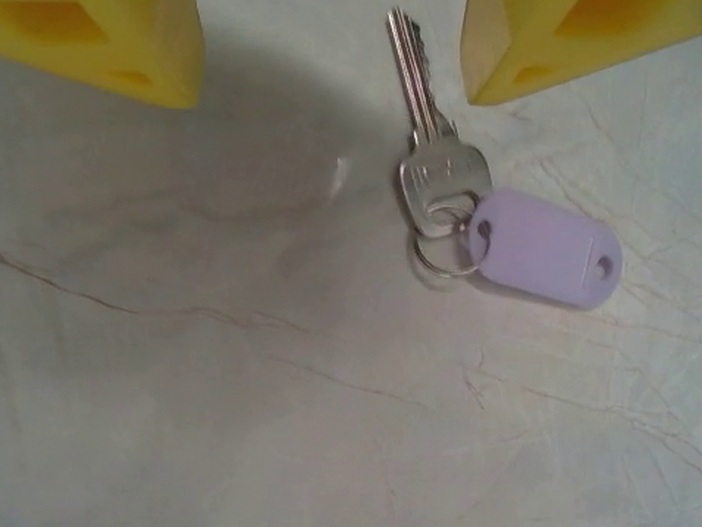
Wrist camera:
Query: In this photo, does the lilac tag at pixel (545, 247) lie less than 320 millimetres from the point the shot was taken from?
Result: Yes
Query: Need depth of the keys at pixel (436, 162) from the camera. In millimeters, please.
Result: 135 millimetres
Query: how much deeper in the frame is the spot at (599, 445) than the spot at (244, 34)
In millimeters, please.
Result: 25 millimetres
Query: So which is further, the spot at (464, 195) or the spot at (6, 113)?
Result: The spot at (464, 195)
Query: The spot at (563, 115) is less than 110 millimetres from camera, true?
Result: No
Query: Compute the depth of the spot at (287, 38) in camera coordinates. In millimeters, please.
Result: 124 millimetres
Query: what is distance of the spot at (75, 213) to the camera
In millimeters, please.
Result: 106 millimetres
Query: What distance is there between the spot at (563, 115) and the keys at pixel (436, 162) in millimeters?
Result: 41 millimetres
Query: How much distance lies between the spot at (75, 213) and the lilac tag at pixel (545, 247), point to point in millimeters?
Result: 106 millimetres
